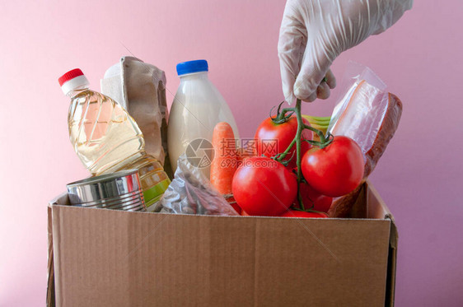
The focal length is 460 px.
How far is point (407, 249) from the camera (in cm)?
76.5
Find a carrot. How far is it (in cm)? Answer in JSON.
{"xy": [223, 158], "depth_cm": 61.1}
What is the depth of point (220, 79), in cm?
76.9
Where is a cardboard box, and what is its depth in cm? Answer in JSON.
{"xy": [220, 257], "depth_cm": 43.4}
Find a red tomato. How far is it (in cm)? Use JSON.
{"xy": [264, 187], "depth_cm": 47.9}
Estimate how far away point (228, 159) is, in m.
0.611
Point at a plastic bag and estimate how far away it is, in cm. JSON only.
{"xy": [364, 123], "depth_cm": 56.5}
